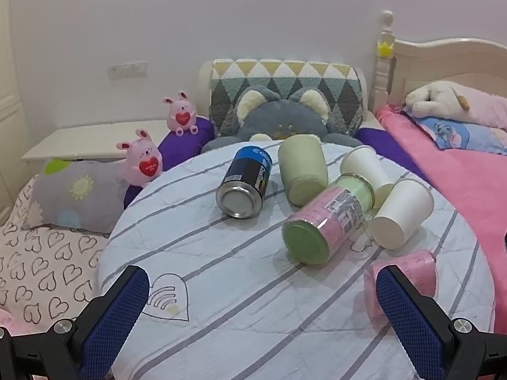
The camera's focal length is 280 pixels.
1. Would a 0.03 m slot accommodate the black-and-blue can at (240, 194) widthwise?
No
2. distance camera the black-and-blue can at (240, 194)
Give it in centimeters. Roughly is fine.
35 cm.
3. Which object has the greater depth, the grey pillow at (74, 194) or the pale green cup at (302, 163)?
The grey pillow is the farther one.
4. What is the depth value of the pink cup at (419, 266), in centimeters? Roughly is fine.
Somewhere near 23 cm.
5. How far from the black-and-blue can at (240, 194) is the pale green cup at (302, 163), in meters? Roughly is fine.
Somewhere around 0.11 m.
